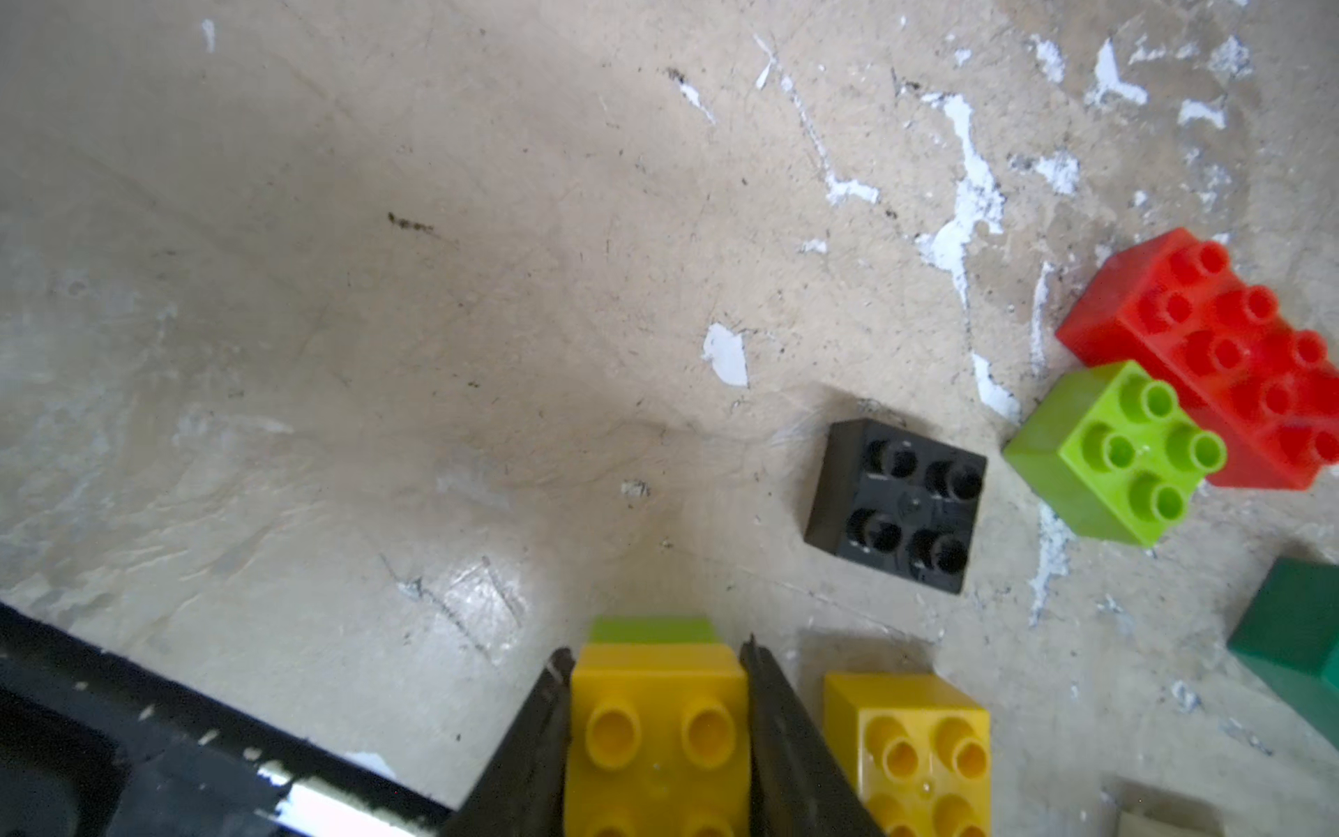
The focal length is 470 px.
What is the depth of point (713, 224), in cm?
13.3
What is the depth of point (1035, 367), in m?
0.136
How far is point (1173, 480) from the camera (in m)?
0.115
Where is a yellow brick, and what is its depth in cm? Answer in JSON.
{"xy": [656, 731], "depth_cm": 7.8}
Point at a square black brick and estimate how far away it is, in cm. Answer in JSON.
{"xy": [898, 504], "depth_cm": 11.0}
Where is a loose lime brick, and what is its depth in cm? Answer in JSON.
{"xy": [1116, 452], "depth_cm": 11.4}
